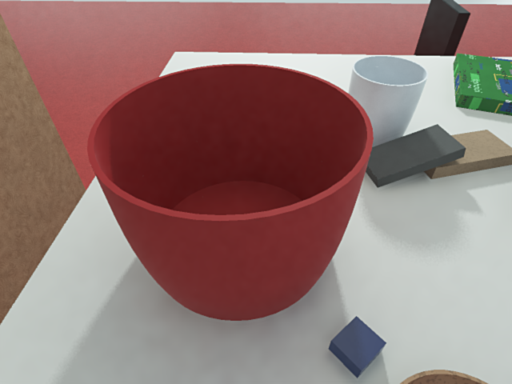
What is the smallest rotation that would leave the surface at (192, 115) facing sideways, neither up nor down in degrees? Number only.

2

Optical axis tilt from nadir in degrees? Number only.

47

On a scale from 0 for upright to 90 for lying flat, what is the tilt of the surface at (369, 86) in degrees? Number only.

0

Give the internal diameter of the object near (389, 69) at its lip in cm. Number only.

7.9

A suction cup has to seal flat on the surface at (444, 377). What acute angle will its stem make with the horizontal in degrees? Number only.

18

